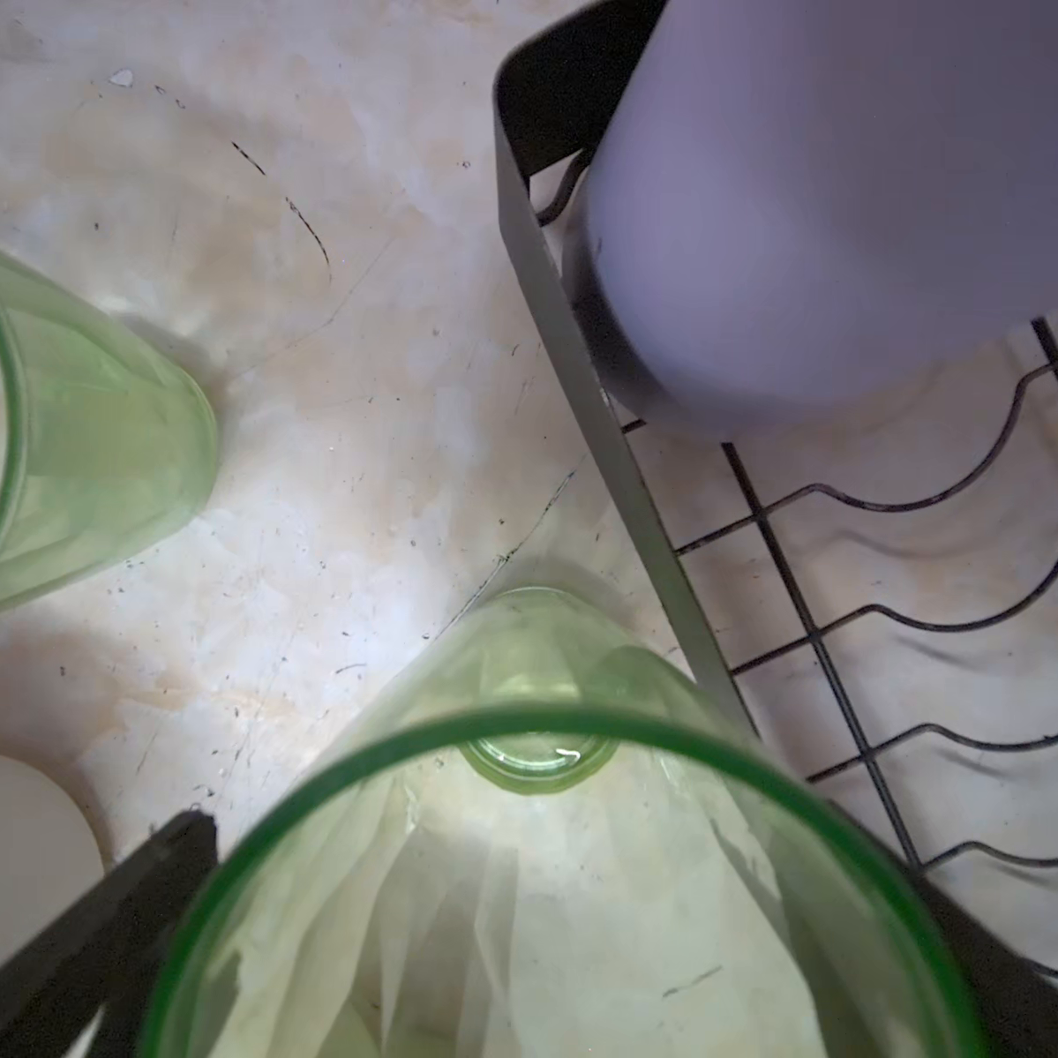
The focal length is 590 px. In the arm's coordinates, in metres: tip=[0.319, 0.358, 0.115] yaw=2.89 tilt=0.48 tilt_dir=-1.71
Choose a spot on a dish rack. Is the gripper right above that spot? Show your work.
Dish rack: at (566, 71)
Going straight down, the gripper lands at: (516, 687)
Error right in the image ≈ 0.013 m
Error up in the image ≈ 0.137 m
Image right, in the arm's axes = (cos(yaw), sin(yaw)) = (cos(2.89), sin(2.89)) = (-0.969, 0.249)
Image up, in the arm's axes = (-sin(yaw), cos(yaw)) = (-0.249, -0.969)
Move = error right * image right + error up * image up = 0.013 * (-0.969, 0.249) + 0.137 * (-0.249, -0.969) = (-0.047, -0.130) m
Target = tip + move = (0.319, 0.358) + (-0.047, -0.130) = (0.272, 0.228) m
Distance to move = sqrt((-0.047)^2 + (-0.130)^2) = 0.138 m
Lined up (within 0.02 m)? 0.138 >= 0.02, so no
